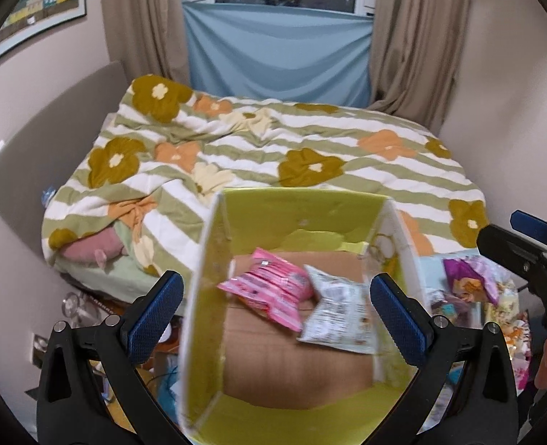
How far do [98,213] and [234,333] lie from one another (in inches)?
22.53

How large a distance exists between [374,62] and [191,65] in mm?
1151

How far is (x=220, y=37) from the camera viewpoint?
3.197 ft

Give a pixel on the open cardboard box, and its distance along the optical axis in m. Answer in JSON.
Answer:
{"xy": [207, 278], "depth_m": 0.236}

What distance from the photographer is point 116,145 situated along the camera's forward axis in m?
0.73

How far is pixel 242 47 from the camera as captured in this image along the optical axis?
104.1 cm

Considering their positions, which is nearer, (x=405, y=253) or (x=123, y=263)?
(x=405, y=253)

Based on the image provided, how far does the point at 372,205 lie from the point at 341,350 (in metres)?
0.22

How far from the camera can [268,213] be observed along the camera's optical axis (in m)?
0.32

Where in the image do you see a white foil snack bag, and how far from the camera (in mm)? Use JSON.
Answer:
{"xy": [336, 317], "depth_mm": 251}

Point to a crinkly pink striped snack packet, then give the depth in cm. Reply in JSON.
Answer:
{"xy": [275, 292], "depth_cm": 26.4}

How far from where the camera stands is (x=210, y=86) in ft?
4.08

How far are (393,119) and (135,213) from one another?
52.60 inches

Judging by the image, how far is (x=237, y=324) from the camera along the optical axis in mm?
295

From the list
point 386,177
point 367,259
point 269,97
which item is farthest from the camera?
point 269,97

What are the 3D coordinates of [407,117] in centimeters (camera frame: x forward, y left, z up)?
(114.5, -88.3, 68.1)

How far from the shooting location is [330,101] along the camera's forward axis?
1335 mm

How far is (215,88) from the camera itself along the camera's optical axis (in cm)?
126.0

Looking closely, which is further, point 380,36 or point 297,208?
point 380,36

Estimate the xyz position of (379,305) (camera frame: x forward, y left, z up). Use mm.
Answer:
(91, -50, -40)
